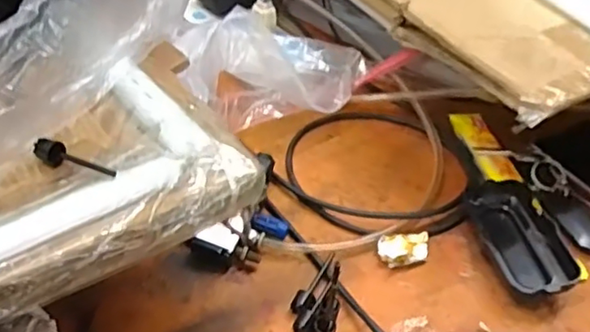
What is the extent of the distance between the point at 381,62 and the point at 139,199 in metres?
0.373

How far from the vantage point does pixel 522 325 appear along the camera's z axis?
1.520 ft

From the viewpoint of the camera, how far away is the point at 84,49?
32.1 cm

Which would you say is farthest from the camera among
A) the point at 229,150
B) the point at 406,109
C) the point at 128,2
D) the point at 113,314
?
the point at 406,109

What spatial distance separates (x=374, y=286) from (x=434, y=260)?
5.6 cm

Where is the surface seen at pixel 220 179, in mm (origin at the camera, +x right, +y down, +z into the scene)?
(-45, 8, 355)

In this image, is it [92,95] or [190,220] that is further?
[92,95]

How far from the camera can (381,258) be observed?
1.611 feet

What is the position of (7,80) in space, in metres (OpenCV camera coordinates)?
(-0.148, -0.045, 0.296)

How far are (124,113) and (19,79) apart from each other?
0.323 ft

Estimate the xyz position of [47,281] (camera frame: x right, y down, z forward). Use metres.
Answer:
(-0.133, 0.061, 0.301)

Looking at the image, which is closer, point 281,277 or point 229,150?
point 229,150

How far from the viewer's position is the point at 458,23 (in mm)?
520

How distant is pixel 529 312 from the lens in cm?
47.6

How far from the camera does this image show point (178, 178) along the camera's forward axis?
0.342 metres

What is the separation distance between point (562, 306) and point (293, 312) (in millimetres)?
202

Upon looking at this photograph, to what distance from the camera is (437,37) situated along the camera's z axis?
51.3 centimetres

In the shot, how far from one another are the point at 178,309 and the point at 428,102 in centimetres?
32.7

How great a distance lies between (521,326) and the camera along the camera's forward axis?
0.462 metres

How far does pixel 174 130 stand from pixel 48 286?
12.4 centimetres

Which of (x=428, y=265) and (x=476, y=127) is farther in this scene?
(x=476, y=127)

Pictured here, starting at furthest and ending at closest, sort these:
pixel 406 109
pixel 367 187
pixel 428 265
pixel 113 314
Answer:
pixel 406 109, pixel 367 187, pixel 428 265, pixel 113 314

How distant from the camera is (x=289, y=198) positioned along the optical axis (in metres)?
0.541
